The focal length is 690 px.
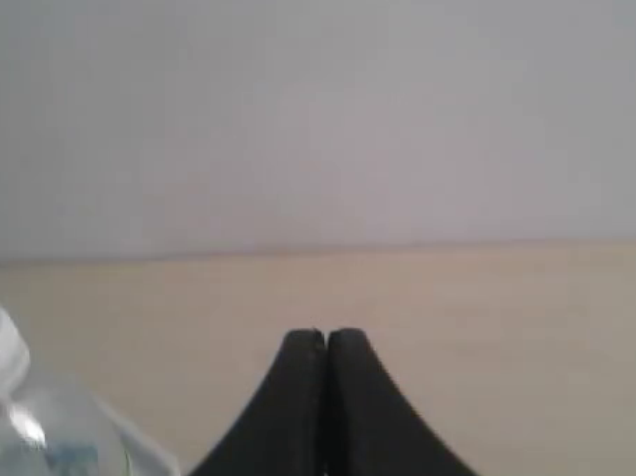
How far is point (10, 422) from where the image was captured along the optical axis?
255 millimetres

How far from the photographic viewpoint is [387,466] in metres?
0.08

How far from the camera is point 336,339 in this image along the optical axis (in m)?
0.11

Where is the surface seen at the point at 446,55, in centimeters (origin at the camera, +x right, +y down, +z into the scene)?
(10.0, -14.2, 52.7)

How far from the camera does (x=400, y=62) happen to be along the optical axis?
0.54 metres

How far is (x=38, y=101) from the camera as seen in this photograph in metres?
0.61

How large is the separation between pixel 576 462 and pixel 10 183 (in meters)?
0.55

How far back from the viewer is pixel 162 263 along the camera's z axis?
72.6 cm

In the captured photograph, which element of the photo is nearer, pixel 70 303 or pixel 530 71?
pixel 530 71

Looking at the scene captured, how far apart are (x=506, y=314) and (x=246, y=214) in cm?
25.3

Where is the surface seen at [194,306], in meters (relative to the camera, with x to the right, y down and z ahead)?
(-0.116, 0.064, 0.656)

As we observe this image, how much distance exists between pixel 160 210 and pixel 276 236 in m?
0.12

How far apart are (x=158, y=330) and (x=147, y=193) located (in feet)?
0.42

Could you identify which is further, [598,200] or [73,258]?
[73,258]

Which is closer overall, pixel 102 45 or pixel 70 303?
pixel 102 45

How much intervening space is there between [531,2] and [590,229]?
0.22 metres

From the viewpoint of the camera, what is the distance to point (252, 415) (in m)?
0.09

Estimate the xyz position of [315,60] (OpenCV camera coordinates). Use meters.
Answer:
(-0.002, -0.143, 0.545)

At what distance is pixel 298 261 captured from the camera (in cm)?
68.8

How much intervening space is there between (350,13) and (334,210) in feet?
0.62

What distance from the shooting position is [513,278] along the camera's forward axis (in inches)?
23.78
